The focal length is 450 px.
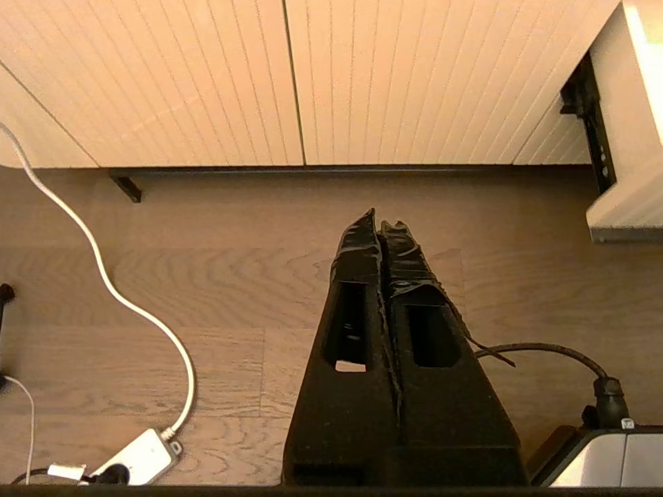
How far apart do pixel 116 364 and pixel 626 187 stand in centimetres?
68.9

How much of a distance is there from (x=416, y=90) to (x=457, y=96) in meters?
0.050

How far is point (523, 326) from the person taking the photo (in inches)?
27.01

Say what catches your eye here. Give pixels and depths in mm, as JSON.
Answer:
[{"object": "closed ribbed panels", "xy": [277, 76], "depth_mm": 471}]

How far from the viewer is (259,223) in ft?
2.459

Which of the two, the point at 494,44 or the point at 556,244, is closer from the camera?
the point at 494,44

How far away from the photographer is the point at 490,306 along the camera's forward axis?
0.698 m

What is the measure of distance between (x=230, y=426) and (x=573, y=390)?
0.504 meters

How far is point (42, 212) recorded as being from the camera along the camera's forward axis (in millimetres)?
750

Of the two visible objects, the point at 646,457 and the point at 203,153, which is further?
the point at 203,153

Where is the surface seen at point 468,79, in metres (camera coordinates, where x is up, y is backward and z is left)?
(0.182, -0.483, -0.148)

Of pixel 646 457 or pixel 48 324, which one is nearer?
pixel 646 457

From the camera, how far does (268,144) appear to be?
59.2 cm

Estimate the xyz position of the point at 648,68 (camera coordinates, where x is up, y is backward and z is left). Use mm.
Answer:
(159, -394, -281)

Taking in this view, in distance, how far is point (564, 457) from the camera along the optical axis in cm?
43.8

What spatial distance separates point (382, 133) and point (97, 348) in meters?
0.527

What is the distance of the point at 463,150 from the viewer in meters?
0.615

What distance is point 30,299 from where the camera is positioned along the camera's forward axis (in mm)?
702
